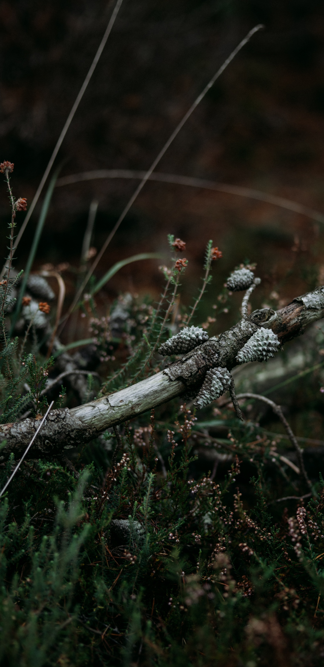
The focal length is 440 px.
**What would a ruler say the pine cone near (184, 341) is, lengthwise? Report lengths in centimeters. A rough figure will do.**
4 centimeters

